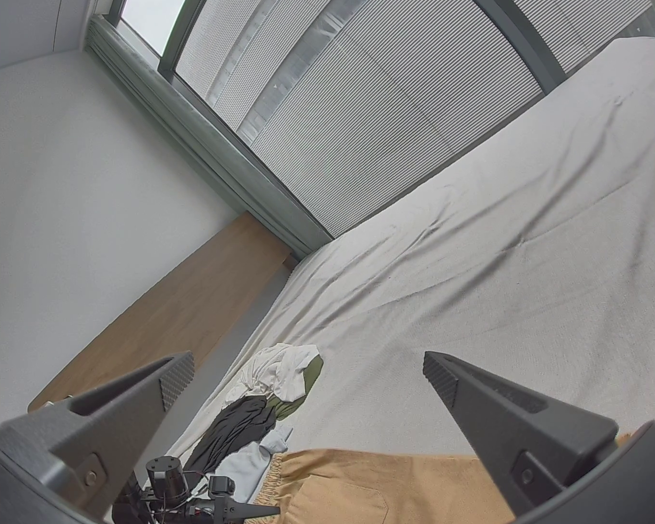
Input: How far away from the viewer does point [173, 182] sit in centimeters? No need to be exact.
Output: 128 cm
Input: What is the depth value of point [231, 165] in centimeters? No need to be exact.
Output: 127 cm
Input: In this picture, how far from the camera is point [377, 177] in centimeters? No need to be exact.
Output: 120 cm
Input: closest to cam between point [392, 196] and point [400, 398]?
Output: Point [400, 398]
Input: Need depth of point [141, 85] from the camera. In centimeters, please. No need to be exact.
Output: 107 cm
Input: What distance separates point [188, 108] from the camera in centimeters? No need to be exact.
Output: 114 cm
